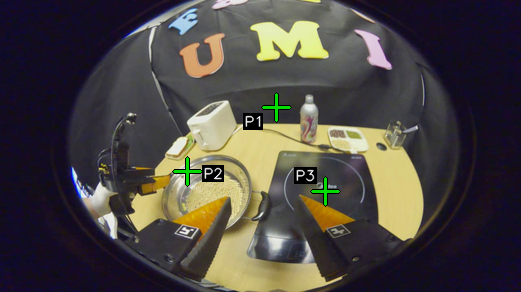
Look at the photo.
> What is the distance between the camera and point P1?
Approximately 685 mm
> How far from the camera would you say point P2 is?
Approximately 382 mm
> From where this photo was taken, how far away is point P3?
Approximately 267 mm
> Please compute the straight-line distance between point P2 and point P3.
Approximately 410 mm
